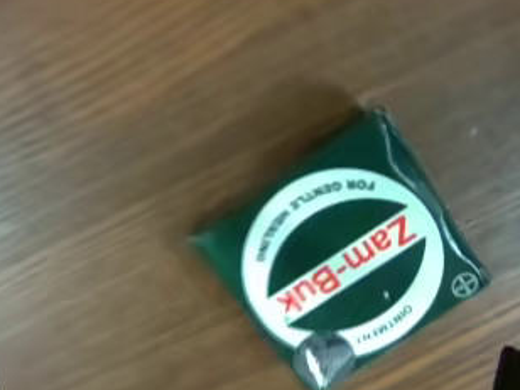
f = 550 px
Operator: What's the actual width across the dark green box at (x=343, y=262)?
1. 0.030 m
2. 0.063 m
Robot: 2.
